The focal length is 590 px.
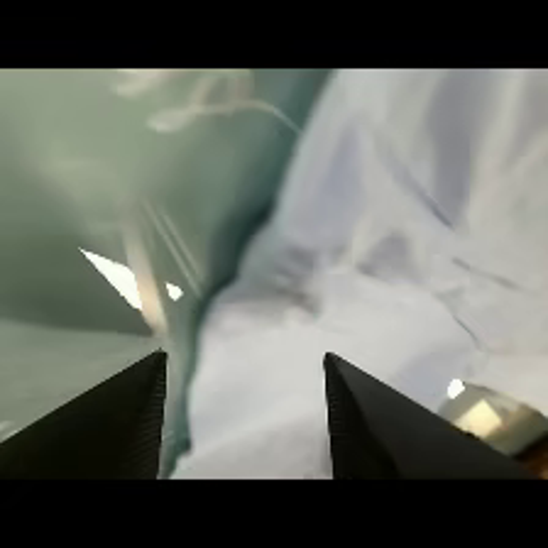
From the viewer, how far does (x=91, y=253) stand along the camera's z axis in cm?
14.1

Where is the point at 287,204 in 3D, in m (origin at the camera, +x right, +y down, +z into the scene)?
(0.009, -0.022, 0.162)

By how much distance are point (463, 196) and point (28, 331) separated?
0.147 metres

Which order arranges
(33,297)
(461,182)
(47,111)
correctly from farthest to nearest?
(461,182), (33,297), (47,111)

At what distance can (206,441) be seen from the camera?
24.4 centimetres

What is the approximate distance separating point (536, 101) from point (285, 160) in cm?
9.0

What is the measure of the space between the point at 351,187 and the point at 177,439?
0.122 m

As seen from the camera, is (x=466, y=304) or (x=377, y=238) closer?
(x=377, y=238)

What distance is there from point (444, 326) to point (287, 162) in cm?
15.9

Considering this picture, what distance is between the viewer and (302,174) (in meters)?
0.157

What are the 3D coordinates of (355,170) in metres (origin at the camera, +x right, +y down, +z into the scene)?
(0.028, -0.032, 0.166)

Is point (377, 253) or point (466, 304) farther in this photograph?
point (466, 304)

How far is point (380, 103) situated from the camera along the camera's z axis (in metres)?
0.152

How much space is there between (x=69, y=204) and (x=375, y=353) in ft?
0.559

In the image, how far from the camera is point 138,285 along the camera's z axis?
15.7cm

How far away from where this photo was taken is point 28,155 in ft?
0.380

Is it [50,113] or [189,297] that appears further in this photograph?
[189,297]

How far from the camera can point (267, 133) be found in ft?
0.462

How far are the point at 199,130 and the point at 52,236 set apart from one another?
0.133 feet

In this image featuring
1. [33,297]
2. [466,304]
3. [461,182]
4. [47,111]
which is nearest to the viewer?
[47,111]

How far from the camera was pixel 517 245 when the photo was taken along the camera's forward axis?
0.252 meters

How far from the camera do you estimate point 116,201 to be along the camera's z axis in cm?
13.4

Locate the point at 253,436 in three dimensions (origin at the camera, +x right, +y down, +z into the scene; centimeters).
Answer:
(-0.1, 6.9, 26.3)
